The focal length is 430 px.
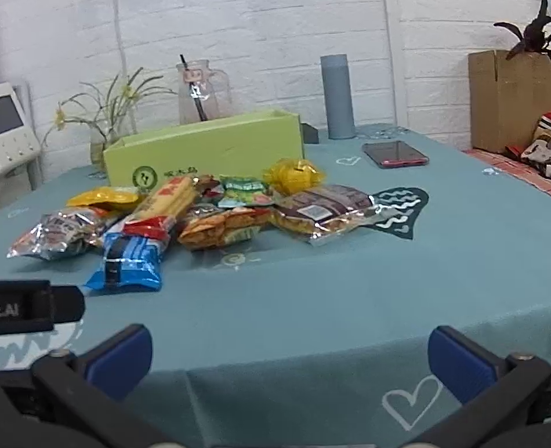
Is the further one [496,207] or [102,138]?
[102,138]

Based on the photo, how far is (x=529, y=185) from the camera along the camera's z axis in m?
0.465

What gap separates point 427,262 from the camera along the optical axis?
334 mm

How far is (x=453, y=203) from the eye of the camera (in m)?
0.449

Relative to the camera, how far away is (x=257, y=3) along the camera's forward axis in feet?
3.143

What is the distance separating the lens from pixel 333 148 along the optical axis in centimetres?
80.4

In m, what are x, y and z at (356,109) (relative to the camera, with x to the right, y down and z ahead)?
(0.202, -0.289, 1.050)

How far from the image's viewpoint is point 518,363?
8.1 centimetres

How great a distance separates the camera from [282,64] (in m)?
1.011

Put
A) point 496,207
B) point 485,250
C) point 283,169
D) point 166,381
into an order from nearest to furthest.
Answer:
point 166,381 < point 485,250 < point 496,207 < point 283,169

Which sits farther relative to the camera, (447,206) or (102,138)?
(102,138)

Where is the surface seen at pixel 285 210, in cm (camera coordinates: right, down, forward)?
(0.9, -1.3, 42.0)

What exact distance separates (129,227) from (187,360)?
0.634 feet

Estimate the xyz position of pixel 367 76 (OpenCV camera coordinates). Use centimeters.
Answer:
(22.8, -37.1, 102.3)

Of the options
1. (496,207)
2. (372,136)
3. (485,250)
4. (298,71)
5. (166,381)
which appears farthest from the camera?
(298,71)

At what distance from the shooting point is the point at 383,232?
1.309 ft

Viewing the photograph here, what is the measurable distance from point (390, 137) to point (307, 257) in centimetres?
58.3

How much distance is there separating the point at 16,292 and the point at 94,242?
330 mm

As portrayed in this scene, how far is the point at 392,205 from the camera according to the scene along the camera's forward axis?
1.528ft

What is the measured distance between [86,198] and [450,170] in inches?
19.07

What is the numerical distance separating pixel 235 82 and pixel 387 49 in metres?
0.392

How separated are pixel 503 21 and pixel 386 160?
2.362 ft

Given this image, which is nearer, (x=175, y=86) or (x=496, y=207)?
(x=496, y=207)
